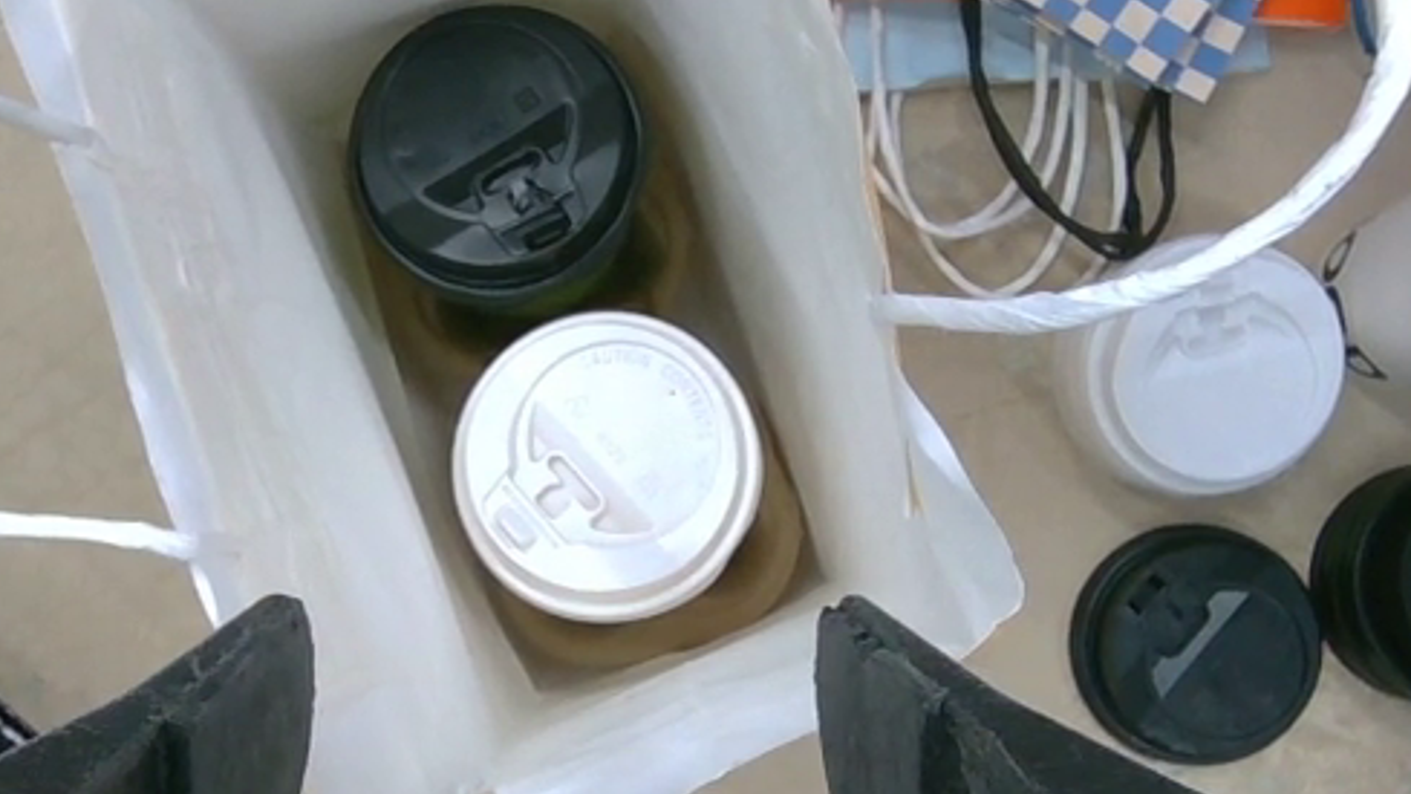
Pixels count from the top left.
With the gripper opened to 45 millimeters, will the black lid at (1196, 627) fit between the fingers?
no
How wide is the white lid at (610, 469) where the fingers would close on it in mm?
86 millimeters
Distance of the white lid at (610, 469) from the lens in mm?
358 millimeters
